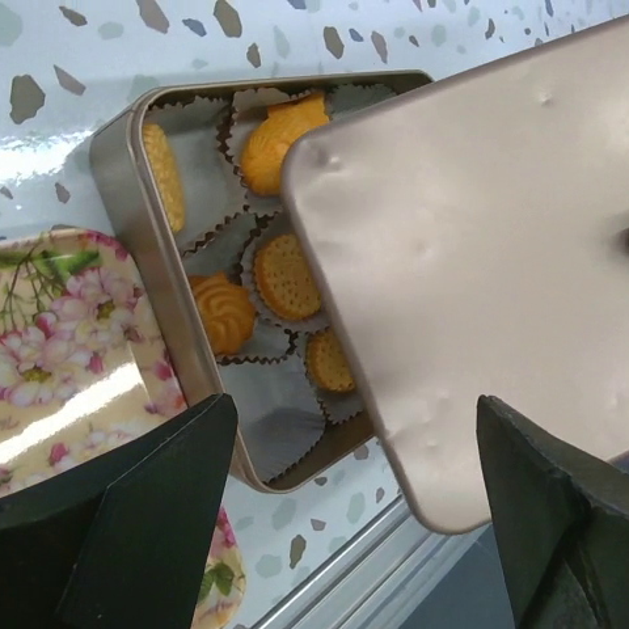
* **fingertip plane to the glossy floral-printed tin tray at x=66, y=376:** 5 cm
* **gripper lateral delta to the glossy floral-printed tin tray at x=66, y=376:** 13 cm to the left
